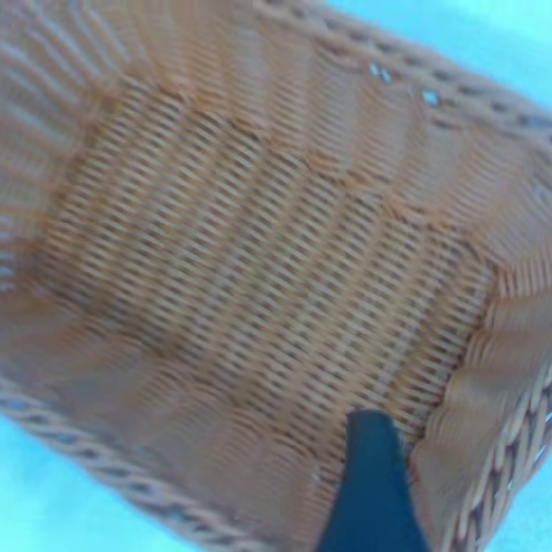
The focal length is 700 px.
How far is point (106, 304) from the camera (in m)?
0.362
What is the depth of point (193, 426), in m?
0.324
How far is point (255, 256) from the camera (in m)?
0.349
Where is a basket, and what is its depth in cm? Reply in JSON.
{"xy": [205, 229], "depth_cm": 35.6}
